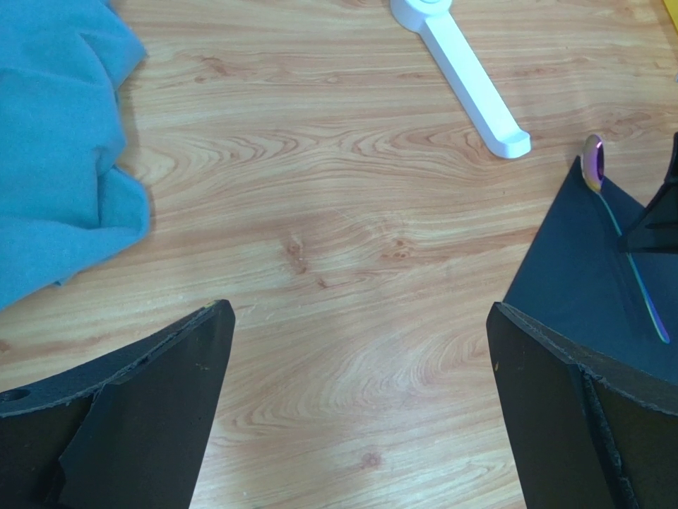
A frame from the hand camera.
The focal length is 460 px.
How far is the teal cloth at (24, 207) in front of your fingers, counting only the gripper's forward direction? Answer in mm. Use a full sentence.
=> The along-axis distance from the fingertips to the teal cloth at (24, 207) works out to 126 mm.
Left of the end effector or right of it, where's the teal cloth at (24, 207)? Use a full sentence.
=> The teal cloth at (24, 207) lies to the gripper's left.
